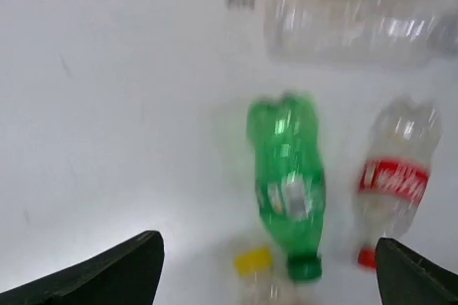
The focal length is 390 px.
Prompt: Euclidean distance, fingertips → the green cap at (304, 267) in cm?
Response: 19.7 cm

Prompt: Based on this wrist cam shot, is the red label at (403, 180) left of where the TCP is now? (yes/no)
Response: No

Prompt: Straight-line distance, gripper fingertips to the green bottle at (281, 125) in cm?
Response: 18.6 cm

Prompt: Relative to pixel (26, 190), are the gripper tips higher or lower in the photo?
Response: Lower

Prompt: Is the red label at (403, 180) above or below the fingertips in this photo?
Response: Above

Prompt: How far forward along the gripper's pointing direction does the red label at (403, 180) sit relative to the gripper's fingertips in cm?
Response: 14.5 cm

